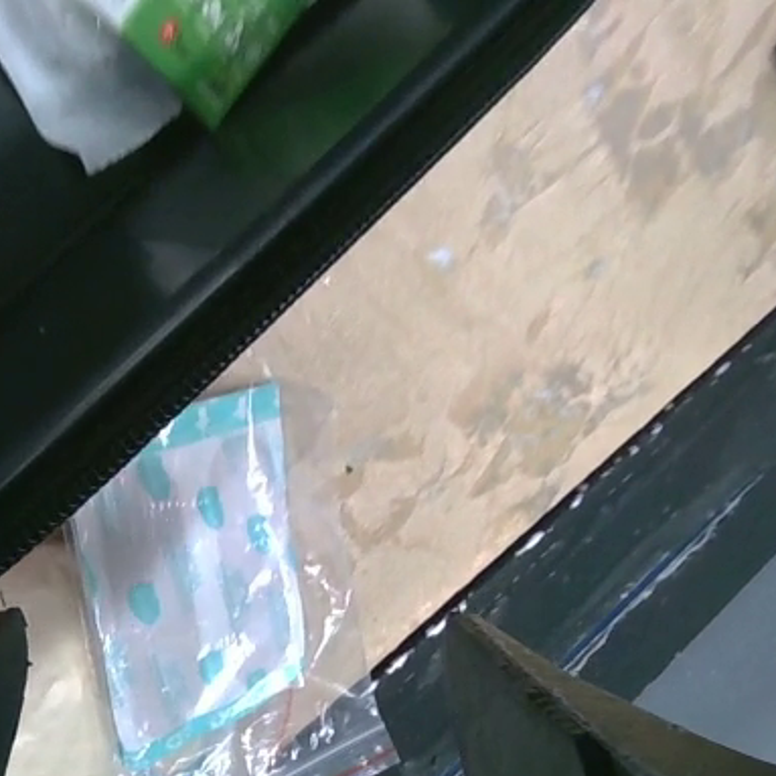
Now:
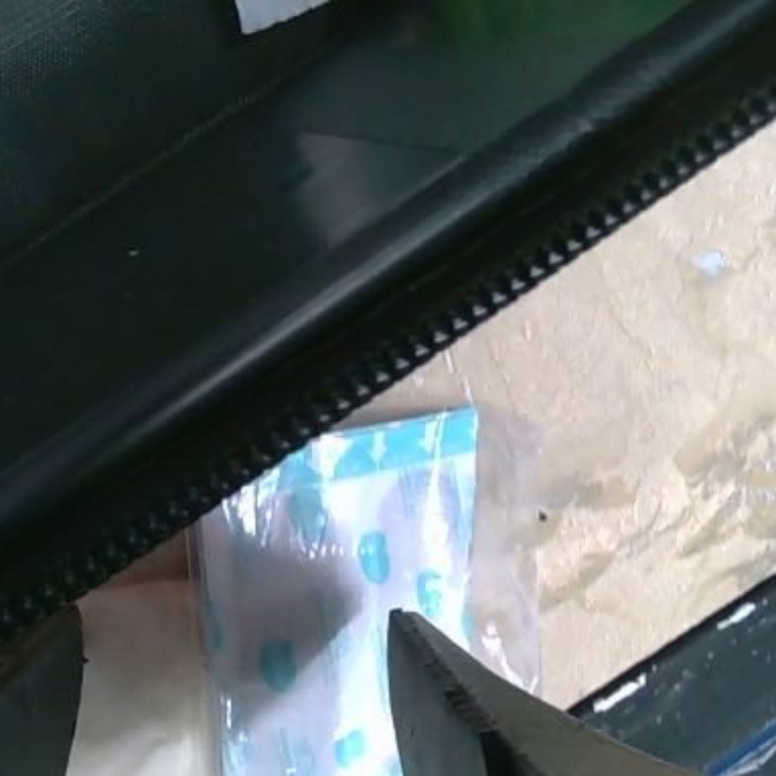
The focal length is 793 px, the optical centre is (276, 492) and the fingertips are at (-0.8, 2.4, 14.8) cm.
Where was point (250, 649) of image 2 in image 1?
[120, 590]
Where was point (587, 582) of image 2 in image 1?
[399, 524]
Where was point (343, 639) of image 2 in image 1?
[194, 575]
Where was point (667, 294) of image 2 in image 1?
[412, 283]
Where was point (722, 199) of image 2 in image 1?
[439, 208]
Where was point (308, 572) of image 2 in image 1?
[159, 523]
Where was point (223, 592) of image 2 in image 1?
[93, 546]
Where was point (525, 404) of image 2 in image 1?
[316, 377]
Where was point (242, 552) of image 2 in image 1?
[104, 512]
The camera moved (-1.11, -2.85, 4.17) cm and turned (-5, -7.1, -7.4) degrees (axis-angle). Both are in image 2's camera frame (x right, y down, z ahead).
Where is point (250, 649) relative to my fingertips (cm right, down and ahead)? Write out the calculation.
Match in image 1: (120, 590)
Lens distortion: small
Without the rotation = (120, 590) rotated by (5, 7.1, 7.4) degrees = (214, 505)
Shift in y = 505 − 649 = -144 px
Pixels from centre = 505 − 492 = 13 px
Depth = (focal length × move down − pixels from centre × move ahead) ÷ shift = (793 × (-2.85) − 13 × 4.17) ÷ (-144) = (-2260.05 − 54.21) ÷ (-144) = -2314.26 ÷ (-144) = 16.1 cm
Right of the camera = (x − centre x) × depth ÷ focal length = (250 − 276) × 16.1 ÷ 793 = -0.5 cm
Down from the camera = (y − centre y) × depth ÷ focal length = (649 − 492) × 16.1 ÷ 793 = 3.2 cm
Offset = (right, down, depth) − fingertips = (-0.5, 3.2, 16.1) − (-0.8, 2.4, 14.8) = (0.3, 0.8, 1.3) cm
Is that point where the fingertips would close? maybe
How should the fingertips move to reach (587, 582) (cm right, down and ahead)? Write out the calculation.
Match in image 1: (399, 524)
Lens distortion: small
Without the rotation = (399, 524) rotated by (5, 7.1, 7.4) degrees = (501, 477)
Shift in y = 477 − 582 = -105 px
Pixels from centre = 477 − 492 = -15 px
Depth = (focal length × move down − pixels from centre × move ahead) ÷ shift = (793 × (-2.85) − (-15) × 4.17) ÷ (-105) = (-2260.05 − (-62.55)) ÷ (-105) = -2197.5 ÷ (-105) = 20.9 cm
Right of the camera = (x − centre x) × depth ÷ focal length = (587 − 276) × 20.9 ÷ 793 = 8.2 cm
Down from the camera = (y − centre y) × depth ÷ focal length = (582 − 492) × 20.9 ÷ 793 = 2.4 cm
Offset = (right, down, depth) − fingertips = (8.2, 2.4, 20.9) − (-0.8, 2.4, 14.8) = (9.0, 0.0, 6.1) cm
Is that point where the fingertips would close? no
